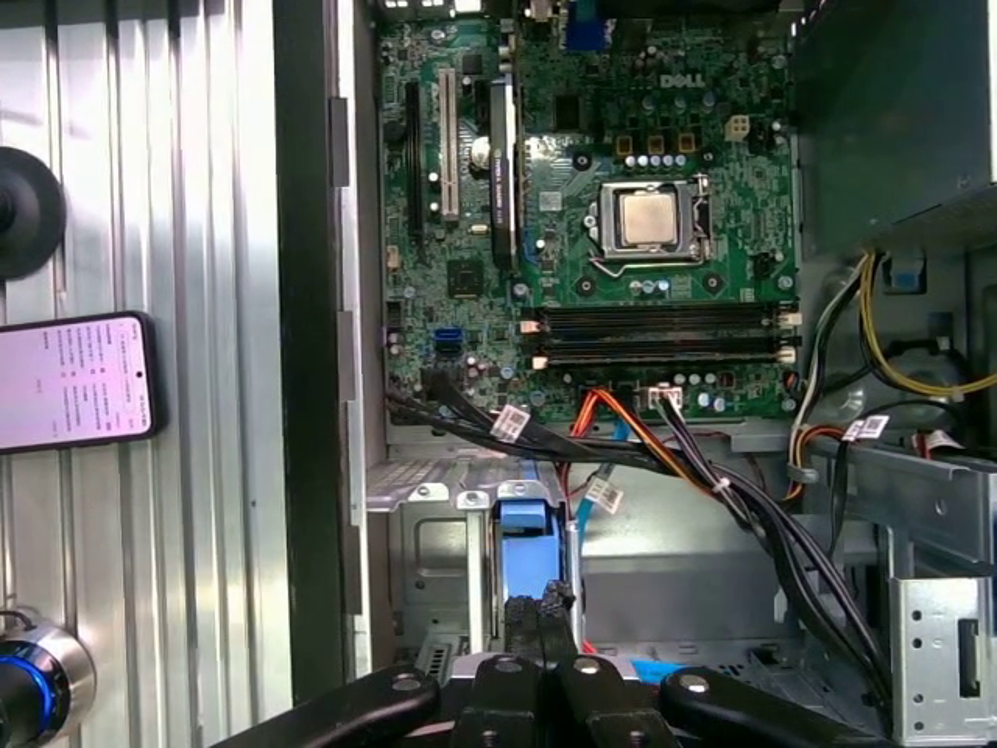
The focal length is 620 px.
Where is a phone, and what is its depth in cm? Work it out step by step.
Location: (78, 377)
Edges: (70, 320), (82, 445)
Size in pixels = sqrt((82 - 70)^2 + (445 - 320)^2) = 126 px
Actual size ≈ 7.8 cm
Distance = focal length * actual size / size in pixels = 620 * 7.8 / 126 = 38.4 cm
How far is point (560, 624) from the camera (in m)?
0.15
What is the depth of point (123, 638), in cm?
39.3
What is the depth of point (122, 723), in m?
0.39
